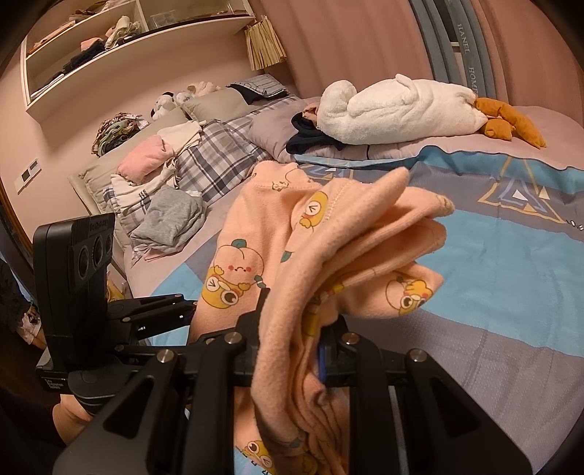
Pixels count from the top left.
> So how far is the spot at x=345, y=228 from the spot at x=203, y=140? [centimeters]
Somewhere around 96.1cm.
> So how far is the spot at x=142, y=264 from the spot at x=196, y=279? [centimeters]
Somewhere around 35.6cm.
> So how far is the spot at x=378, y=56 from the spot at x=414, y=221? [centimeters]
Somewhere around 139.2cm.
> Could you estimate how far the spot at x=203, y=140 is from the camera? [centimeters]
84.1cm.
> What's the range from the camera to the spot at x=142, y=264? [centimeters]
Roughly 64.9cm.
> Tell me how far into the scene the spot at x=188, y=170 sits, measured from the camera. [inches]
31.2in or so.
